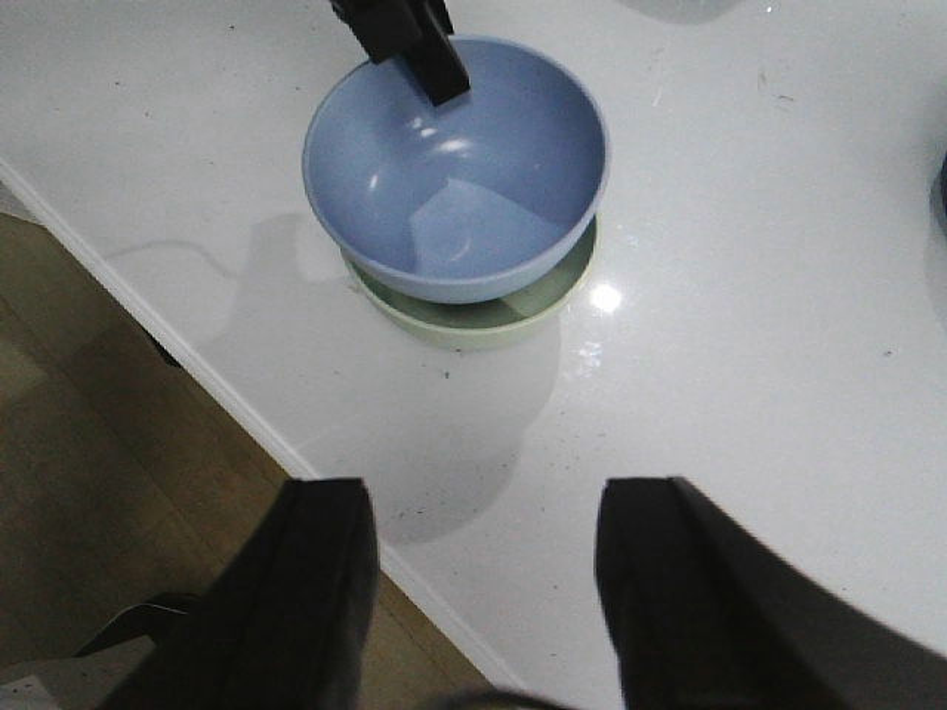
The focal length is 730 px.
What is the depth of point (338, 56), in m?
0.503
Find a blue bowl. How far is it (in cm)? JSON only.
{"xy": [462, 198], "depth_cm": 39.0}
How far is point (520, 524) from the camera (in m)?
0.358
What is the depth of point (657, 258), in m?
0.433
